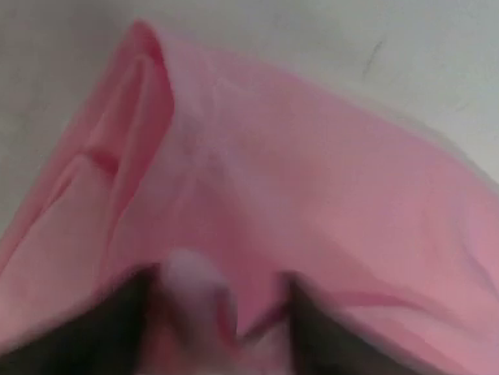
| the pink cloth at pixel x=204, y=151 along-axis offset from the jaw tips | 5.8cm |
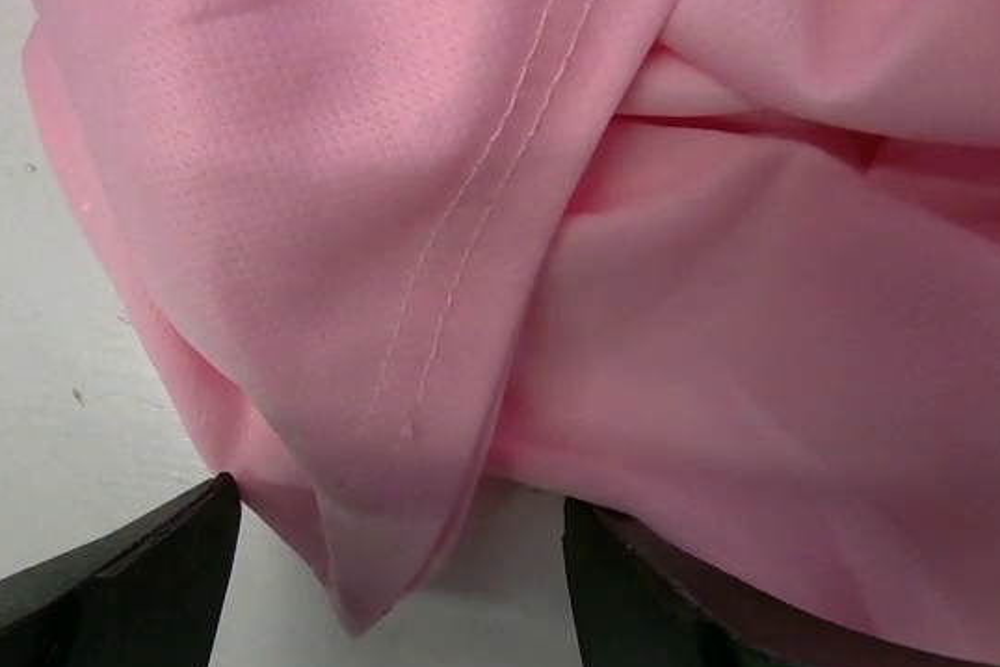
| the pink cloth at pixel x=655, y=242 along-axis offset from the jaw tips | 1.7cm |
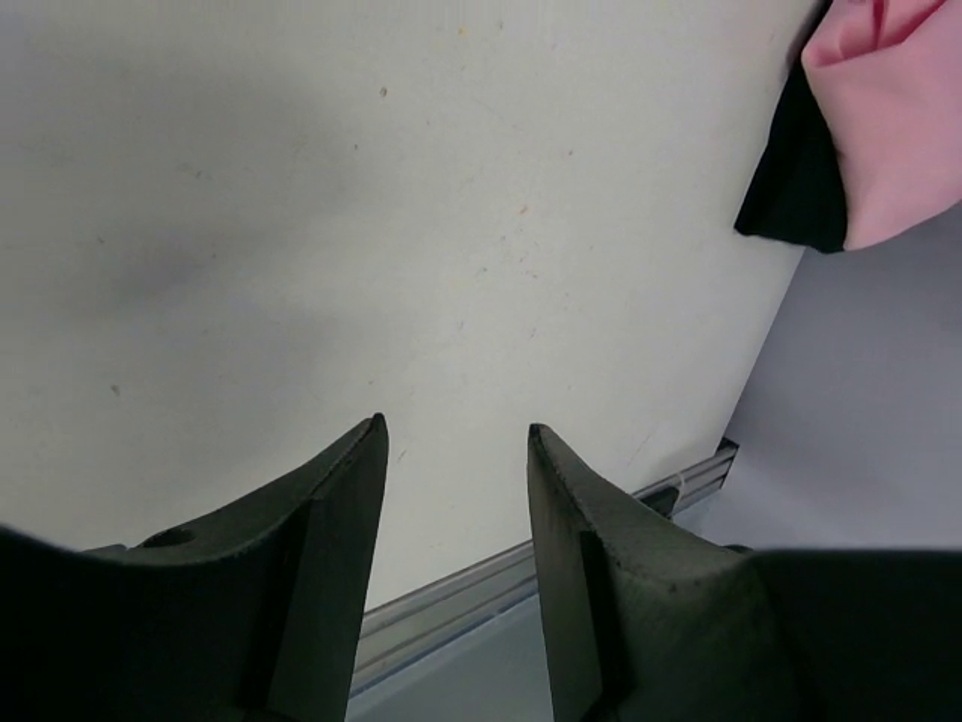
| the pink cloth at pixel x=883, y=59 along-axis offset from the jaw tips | 34.2cm |
